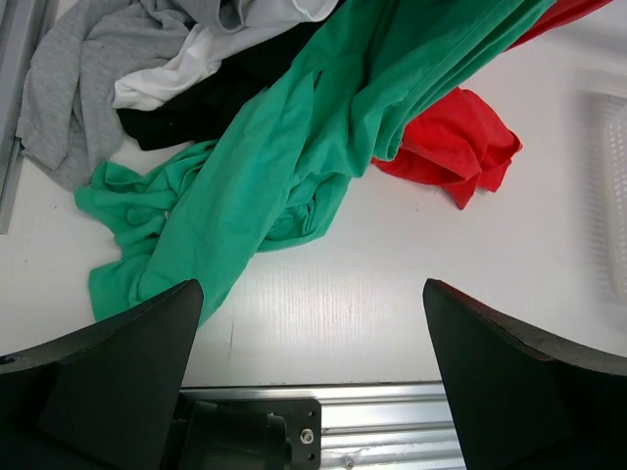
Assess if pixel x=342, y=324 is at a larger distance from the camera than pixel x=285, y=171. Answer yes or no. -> Yes
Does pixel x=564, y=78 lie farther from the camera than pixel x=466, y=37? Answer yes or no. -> Yes
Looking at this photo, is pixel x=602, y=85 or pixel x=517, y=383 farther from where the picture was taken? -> Pixel x=602, y=85
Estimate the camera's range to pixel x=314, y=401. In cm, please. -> 39.2 cm
